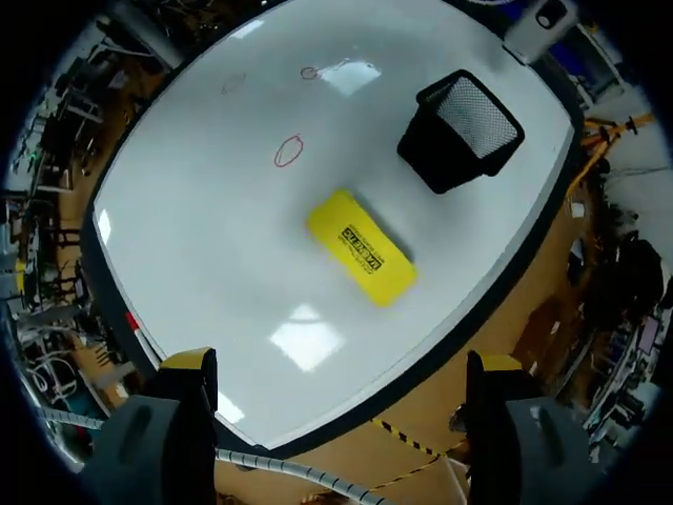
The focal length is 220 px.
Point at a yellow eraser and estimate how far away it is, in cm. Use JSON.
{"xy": [340, 223], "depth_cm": 19.9}
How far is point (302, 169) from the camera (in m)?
0.221
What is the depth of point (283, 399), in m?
0.237
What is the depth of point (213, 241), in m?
0.227
